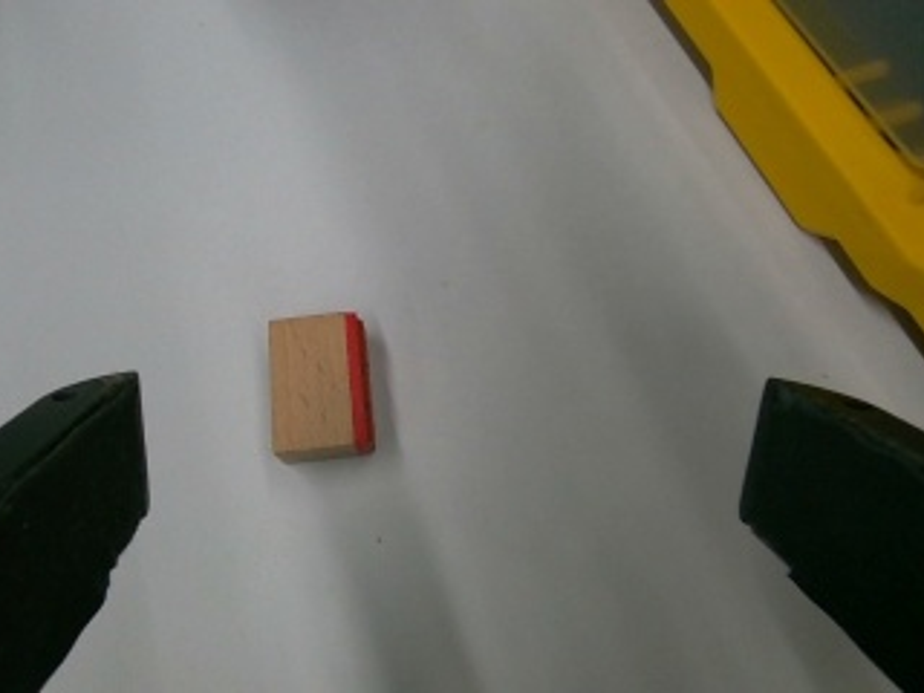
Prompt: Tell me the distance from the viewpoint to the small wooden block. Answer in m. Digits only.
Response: 0.162

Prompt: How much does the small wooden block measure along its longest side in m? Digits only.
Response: 0.037

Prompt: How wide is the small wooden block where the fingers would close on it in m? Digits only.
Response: 0.024

